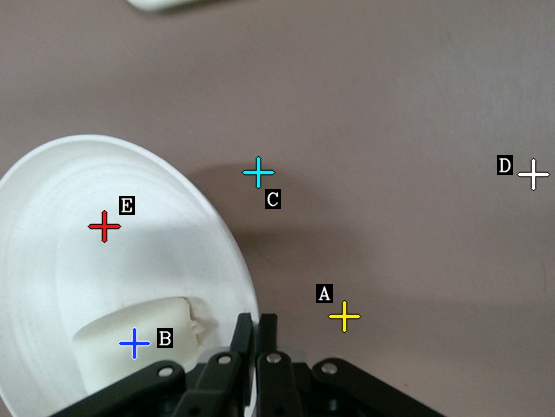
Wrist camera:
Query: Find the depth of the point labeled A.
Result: The depth is 24.0 centimeters.
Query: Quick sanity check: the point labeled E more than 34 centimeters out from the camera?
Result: No
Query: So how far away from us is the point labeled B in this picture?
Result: Depth: 17.5 centimeters.
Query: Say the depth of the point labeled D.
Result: The point labeled D sits about 20.4 centimeters away.
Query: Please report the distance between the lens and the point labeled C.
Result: Maybe 24.9 centimeters.
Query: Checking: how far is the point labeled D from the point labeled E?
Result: approx 26.1 centimeters
